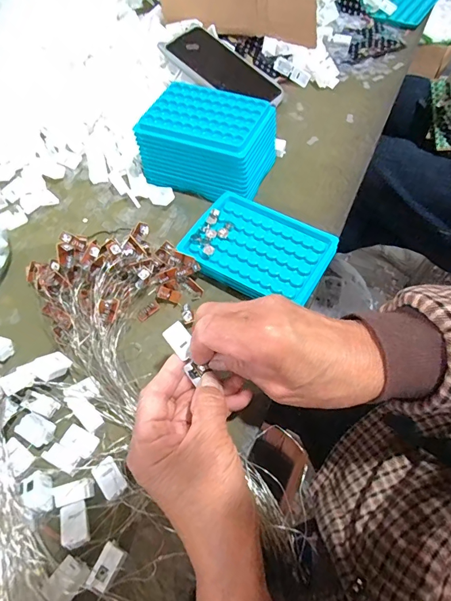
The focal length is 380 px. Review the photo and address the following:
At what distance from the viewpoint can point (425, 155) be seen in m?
0.612

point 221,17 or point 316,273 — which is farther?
point 221,17

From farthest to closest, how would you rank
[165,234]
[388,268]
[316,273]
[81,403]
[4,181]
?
[388,268] > [4,181] > [165,234] > [316,273] > [81,403]

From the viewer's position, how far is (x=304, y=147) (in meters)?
0.480

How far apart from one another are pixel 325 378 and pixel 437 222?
19.37 inches

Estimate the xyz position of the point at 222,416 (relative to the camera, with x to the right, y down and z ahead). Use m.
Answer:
(-0.002, 0.078, 0.254)

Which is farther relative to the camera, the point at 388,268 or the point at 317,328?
the point at 388,268

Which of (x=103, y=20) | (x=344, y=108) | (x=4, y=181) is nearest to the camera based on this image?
(x=4, y=181)

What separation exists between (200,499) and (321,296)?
2.821ft

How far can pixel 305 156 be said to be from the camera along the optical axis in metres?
0.471

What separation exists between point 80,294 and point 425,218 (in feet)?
1.762

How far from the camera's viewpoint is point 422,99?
649mm

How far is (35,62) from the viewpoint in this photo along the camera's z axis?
21.46 inches

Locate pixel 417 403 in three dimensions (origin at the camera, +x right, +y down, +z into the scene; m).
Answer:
(0.134, 0.072, 0.267)

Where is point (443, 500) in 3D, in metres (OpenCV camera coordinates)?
(0.180, 0.165, 0.314)

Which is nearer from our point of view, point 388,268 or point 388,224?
point 388,224

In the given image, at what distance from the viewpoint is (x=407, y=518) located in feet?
1.037

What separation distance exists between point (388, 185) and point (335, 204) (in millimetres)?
246

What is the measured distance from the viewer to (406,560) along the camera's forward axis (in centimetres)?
28.2

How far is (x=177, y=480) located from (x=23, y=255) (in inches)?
11.71

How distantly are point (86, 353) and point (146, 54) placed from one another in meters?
0.453

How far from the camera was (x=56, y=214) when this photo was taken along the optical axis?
17.09 inches

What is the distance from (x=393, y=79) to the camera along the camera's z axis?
550mm
